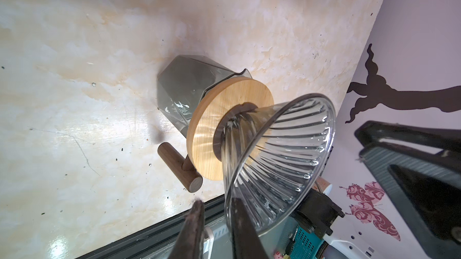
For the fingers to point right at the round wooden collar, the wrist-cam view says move up.
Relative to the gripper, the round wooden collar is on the right.
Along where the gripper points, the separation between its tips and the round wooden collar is 3.1 inches.
